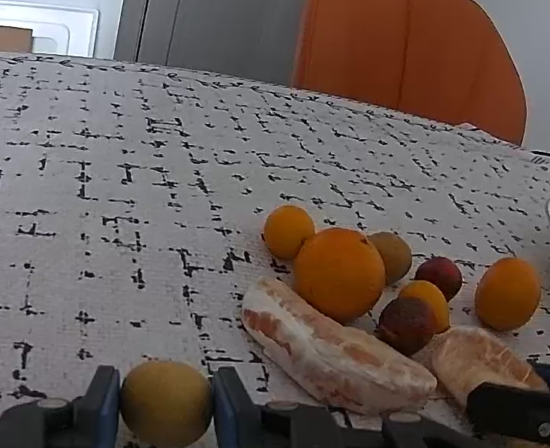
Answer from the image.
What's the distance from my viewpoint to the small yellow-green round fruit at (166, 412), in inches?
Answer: 5.1 in.
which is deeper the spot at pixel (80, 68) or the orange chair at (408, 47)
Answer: Probably the orange chair at (408, 47).
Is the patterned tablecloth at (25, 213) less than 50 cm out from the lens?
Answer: Yes
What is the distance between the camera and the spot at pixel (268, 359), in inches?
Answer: 8.4 in or so.
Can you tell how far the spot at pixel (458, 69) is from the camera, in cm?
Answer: Estimated at 90.4 cm.
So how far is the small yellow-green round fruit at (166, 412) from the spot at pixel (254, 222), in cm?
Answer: It's about 16.5 cm.
